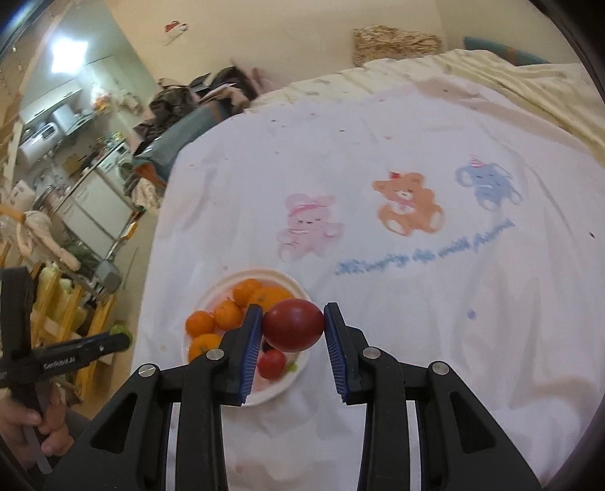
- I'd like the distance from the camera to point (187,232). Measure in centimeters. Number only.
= 45.6
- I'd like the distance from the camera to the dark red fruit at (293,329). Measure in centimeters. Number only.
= 11.0
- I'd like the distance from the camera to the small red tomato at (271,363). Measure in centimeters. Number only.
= 24.1
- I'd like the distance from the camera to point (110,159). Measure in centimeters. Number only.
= 194.5
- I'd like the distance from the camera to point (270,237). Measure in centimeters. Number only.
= 39.4
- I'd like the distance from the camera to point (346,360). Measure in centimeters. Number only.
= 7.7
